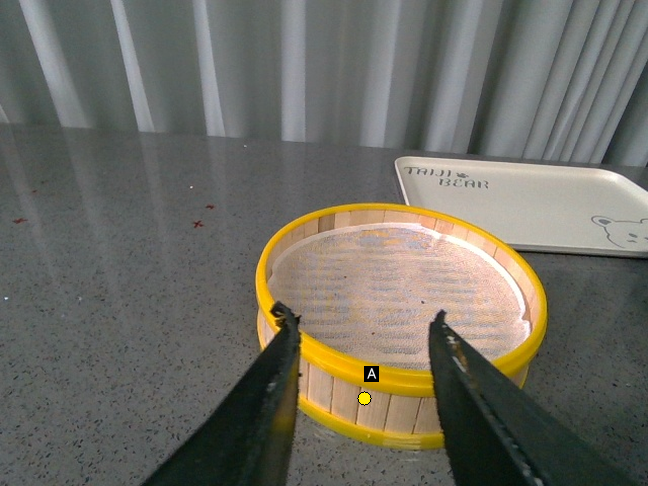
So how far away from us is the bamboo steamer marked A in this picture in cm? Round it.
Roughly 24 centimetres.
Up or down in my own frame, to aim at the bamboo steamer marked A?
Down.
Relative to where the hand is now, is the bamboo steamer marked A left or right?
Right.
